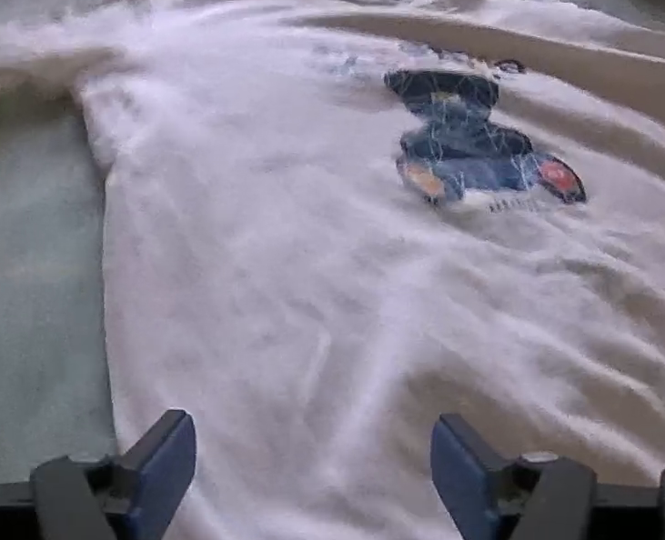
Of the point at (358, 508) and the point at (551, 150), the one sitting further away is the point at (551, 150).
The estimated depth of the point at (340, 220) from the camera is 29.5 cm.
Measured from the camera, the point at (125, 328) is 23.1 cm away.
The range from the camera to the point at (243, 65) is 38.9 cm.
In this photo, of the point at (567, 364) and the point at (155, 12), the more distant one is the point at (155, 12).
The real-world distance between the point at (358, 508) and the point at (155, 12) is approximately 38.1 cm.
